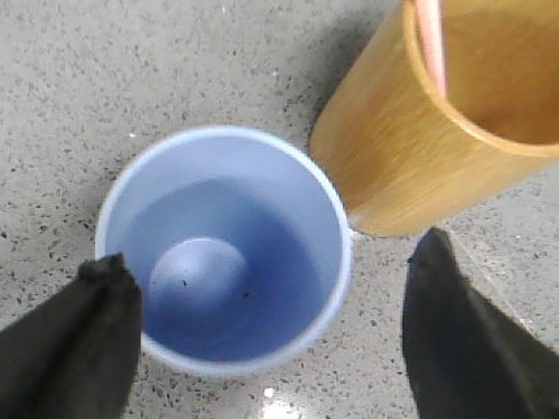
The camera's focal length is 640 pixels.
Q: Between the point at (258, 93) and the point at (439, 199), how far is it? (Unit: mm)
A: Best guess: 120 millimetres.
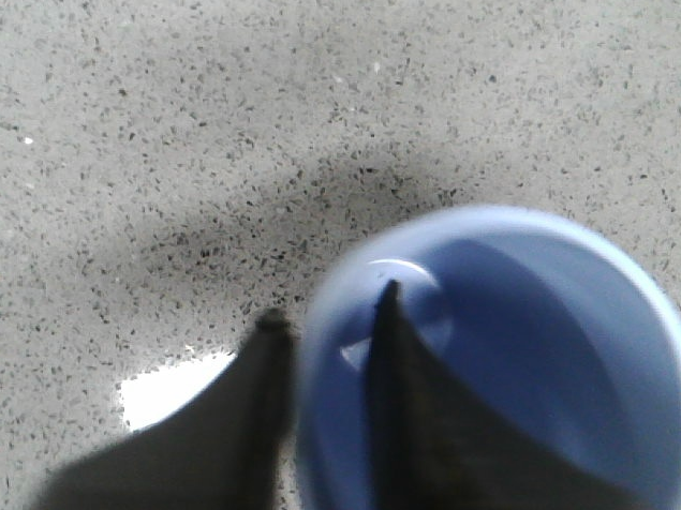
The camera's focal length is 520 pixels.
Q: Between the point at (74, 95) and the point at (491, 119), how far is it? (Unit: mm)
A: Best guess: 156 millimetres.
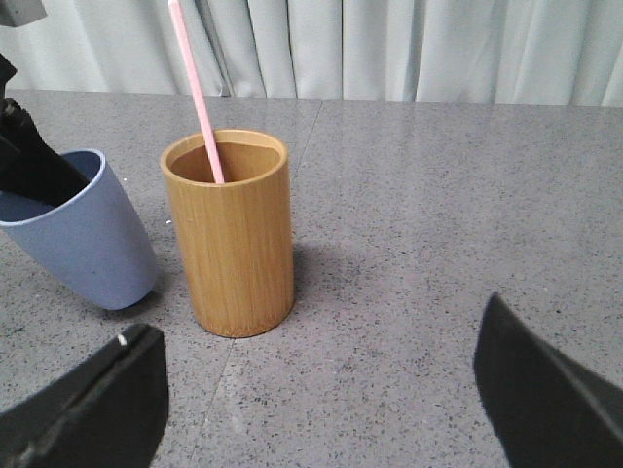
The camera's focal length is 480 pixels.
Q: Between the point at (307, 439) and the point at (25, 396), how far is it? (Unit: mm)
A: Best guess: 190 millimetres.
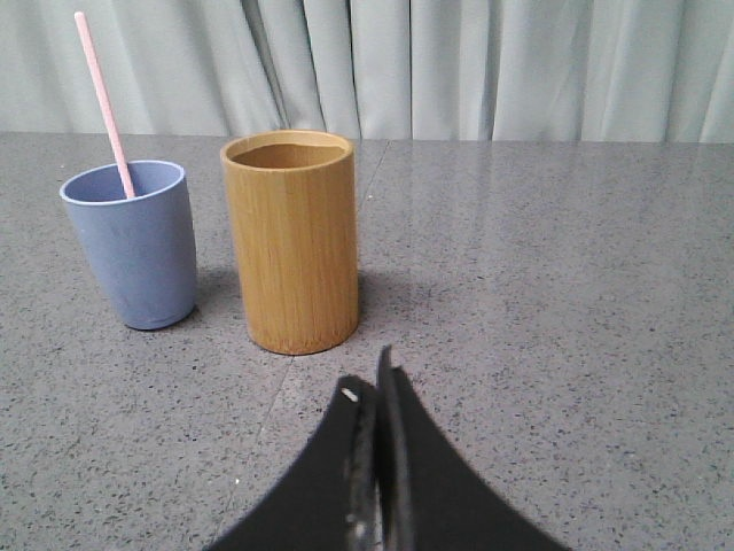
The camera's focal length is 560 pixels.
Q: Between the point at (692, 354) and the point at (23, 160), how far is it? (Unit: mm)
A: Best guess: 803 millimetres.
